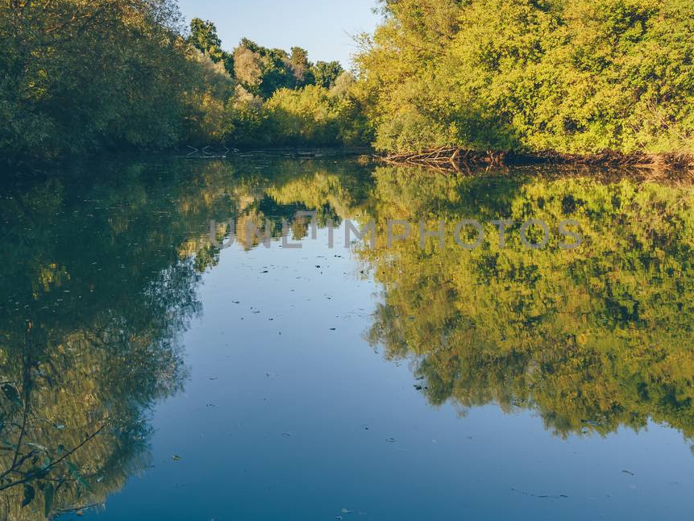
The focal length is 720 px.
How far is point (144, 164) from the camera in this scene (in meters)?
46.4

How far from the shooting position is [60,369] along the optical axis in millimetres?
8086

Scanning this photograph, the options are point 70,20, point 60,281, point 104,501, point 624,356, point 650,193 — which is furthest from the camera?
point 70,20

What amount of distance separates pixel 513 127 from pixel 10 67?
89.8 feet

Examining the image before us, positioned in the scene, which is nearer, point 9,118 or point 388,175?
point 9,118

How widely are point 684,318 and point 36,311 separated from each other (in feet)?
30.1

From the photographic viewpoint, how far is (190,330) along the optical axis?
10.2 metres

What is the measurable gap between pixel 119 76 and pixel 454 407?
1152 inches

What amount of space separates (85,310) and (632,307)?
315 inches

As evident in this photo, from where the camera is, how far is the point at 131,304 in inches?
445

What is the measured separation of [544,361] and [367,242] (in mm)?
9297

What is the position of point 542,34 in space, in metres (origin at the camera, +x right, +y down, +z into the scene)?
(11.20, -12.96, 39.86)

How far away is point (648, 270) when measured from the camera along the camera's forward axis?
1293 centimetres

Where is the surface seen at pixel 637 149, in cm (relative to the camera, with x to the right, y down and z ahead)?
(1641, -627, 3925)

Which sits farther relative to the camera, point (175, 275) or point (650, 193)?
point (650, 193)

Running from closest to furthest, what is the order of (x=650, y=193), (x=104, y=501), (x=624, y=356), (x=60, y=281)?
(x=104, y=501) → (x=624, y=356) → (x=60, y=281) → (x=650, y=193)

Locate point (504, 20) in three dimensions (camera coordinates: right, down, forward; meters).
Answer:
(9.18, -13.91, 40.42)

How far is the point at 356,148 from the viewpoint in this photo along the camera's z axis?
65.4 metres

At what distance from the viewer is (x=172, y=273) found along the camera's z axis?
45.1 feet

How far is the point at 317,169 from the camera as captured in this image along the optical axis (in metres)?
42.4

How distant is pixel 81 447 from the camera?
6323 mm

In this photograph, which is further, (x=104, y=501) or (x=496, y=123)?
(x=496, y=123)

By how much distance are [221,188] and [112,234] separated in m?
13.6
